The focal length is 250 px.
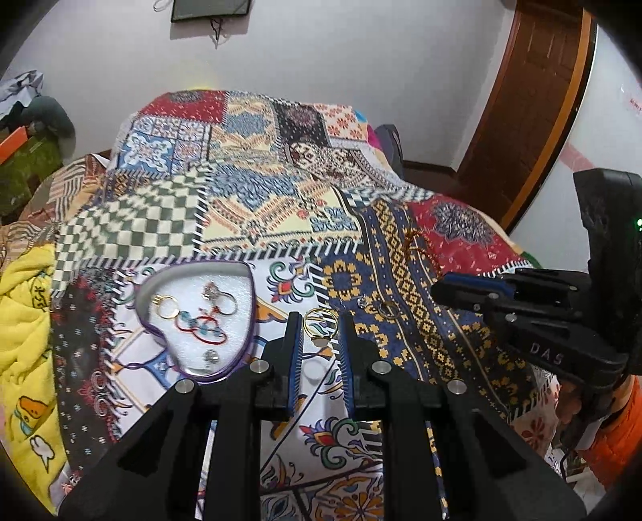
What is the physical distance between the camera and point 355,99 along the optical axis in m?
1.333

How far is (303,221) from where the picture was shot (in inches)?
10.21

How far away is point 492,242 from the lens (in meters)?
0.298

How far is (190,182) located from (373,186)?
0.367 metres

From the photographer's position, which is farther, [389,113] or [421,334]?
[389,113]

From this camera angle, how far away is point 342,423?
0.493ft

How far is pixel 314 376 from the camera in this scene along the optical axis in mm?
175

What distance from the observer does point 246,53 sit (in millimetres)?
920

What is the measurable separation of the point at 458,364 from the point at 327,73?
1.524m

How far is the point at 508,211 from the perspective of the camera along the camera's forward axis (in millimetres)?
970

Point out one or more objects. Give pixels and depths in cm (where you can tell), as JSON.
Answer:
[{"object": "gold ring", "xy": [320, 326]}, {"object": "purple heart-shaped box", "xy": [246, 339], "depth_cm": 15.3}, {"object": "yellow blanket", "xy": [24, 321]}, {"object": "patchwork bedspread", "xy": [257, 192], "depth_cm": 27.2}, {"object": "wooden door", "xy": [534, 100]}]

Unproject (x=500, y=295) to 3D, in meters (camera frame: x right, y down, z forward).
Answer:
(0.115, 0.024, 0.128)

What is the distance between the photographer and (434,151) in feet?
6.003

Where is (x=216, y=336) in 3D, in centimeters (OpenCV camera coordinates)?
(-7.4, 5.5, 15.7)

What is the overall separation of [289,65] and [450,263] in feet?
4.494

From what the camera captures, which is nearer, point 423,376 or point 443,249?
point 423,376

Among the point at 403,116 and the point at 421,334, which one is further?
the point at 403,116

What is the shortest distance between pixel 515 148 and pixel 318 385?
6.727 feet
